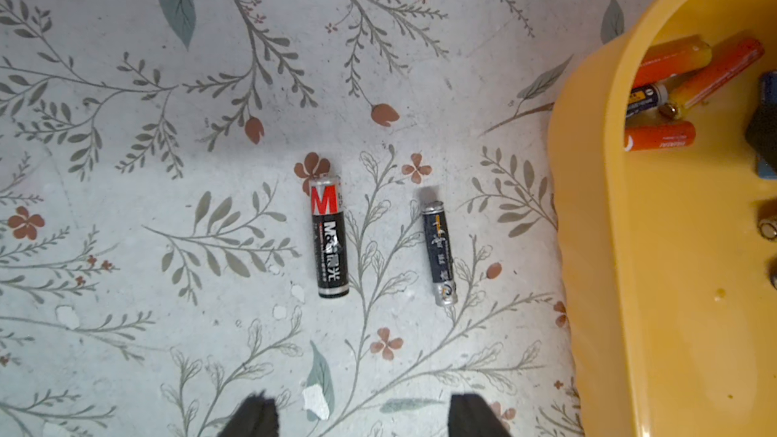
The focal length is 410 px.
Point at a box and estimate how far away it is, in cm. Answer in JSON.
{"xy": [618, 200], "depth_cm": 11.5}
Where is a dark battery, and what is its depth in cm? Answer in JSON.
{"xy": [438, 252], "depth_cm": 18.0}
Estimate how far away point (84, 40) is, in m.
0.179
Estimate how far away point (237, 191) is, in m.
0.185
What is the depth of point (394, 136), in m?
0.186
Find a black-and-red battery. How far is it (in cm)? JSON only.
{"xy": [329, 239], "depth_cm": 17.5}
